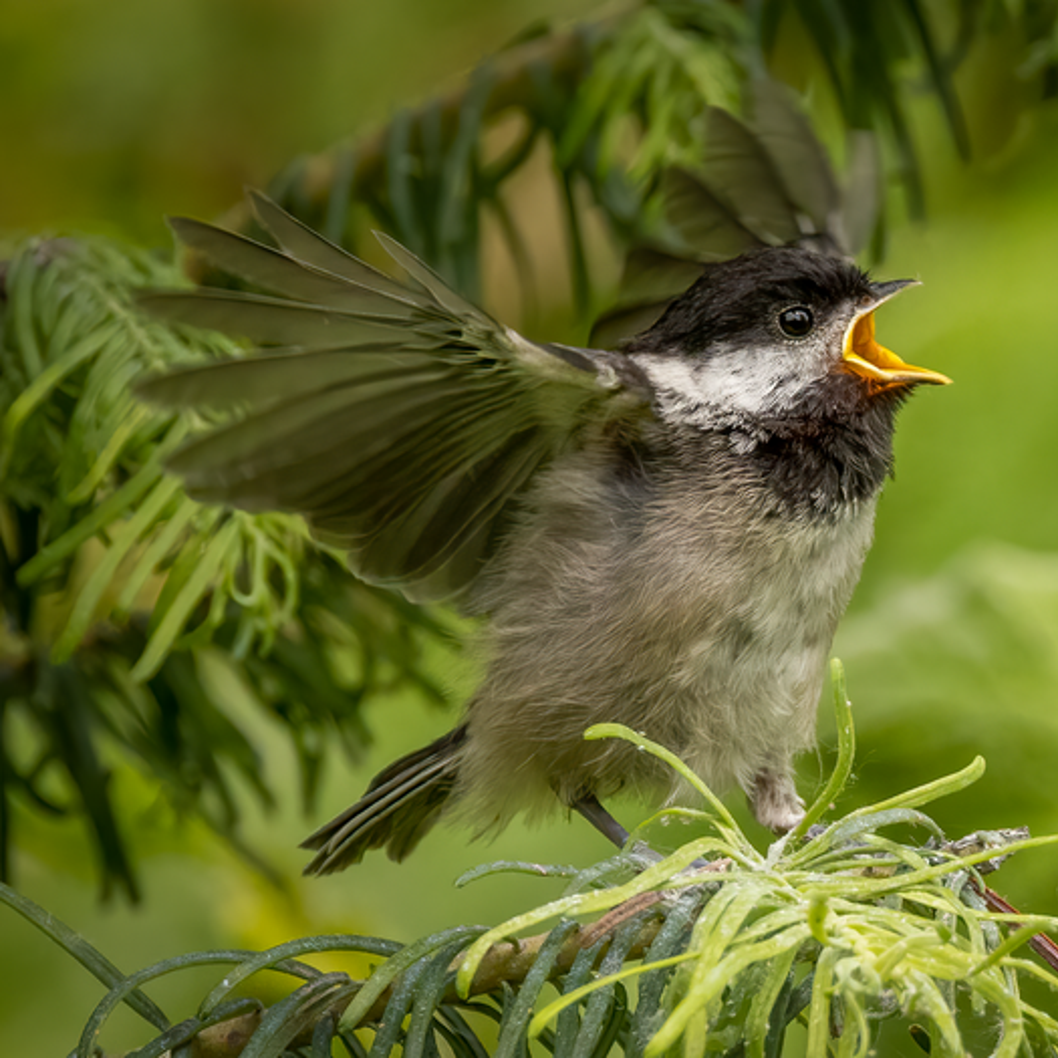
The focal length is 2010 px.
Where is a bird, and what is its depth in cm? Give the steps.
Location: (581, 482)
Endpoints: (194, 494), (889, 470)
Size in pixels = sqrt((889 - 194)^2 + (494 - 470)^2) = 695 px
Real size ≈ 6.8 cm
Distance = focal length * real size / size in pixels = 2010 * 6.8 / 695 = 19.7 cm
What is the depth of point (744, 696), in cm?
19.4
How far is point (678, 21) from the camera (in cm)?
21.5
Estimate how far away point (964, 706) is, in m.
0.25
